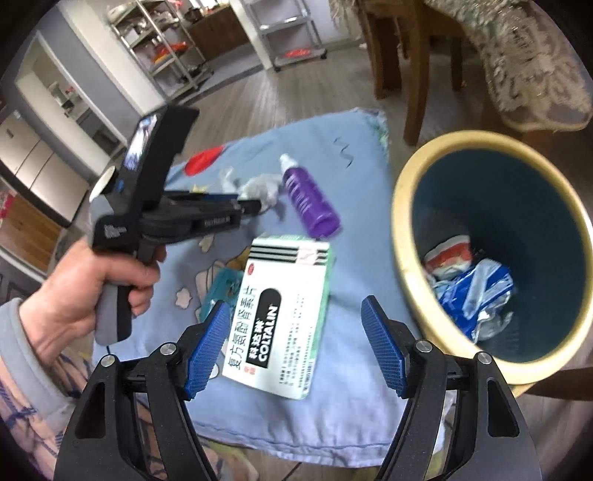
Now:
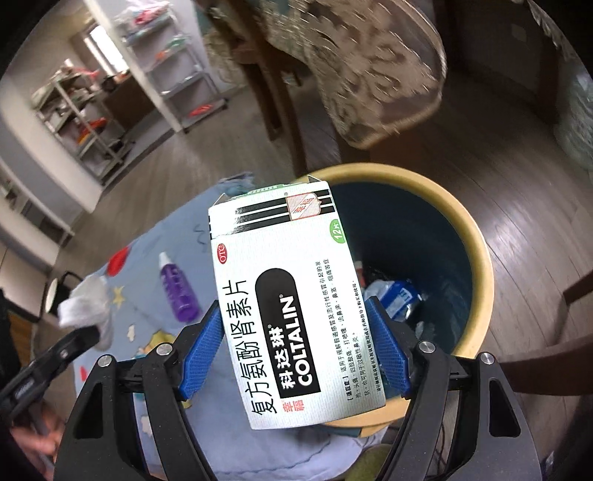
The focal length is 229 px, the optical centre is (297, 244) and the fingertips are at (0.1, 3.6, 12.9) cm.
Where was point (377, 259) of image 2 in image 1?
[483, 239]
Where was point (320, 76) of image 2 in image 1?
[508, 55]
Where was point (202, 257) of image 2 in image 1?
[349, 171]
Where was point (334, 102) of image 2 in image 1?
[511, 81]
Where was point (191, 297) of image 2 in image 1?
[332, 208]
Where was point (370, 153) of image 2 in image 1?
[523, 136]
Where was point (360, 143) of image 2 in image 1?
[519, 125]
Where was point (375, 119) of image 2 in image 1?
[542, 112]
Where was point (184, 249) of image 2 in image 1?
[316, 157]
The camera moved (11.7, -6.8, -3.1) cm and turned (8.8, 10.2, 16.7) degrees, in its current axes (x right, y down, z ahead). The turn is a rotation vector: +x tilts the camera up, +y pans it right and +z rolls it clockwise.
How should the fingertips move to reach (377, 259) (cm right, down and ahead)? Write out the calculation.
Same point in image 1: (483, 239)
Lens distortion: too large to triangulate
Estimated depth ≈ 36.2 cm
Right of the camera ≈ 13.3 cm
Down from the camera ≈ 2.6 cm
From the fingertips = (right, down, depth) - fingertips = (13.3, 2.6, 36.2) - (0.1, 3.6, 12.9) = (13.2, -1.0, 23.3) cm
Between the fingers? no
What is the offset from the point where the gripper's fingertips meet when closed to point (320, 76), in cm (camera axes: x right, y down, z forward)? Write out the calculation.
Same point in image 1: (508, 55)
Lens distortion: too large to triangulate
Estimated depth ≈ 18.9 cm
Right of the camera ≈ 2.4 cm
Down from the camera ≈ -17.5 cm
From the fingertips = (right, down, depth) - fingertips = (2.4, -17.5, 18.9) - (0.1, 3.6, 12.9) = (2.3, -21.1, 6.0) cm
Between the fingers? no
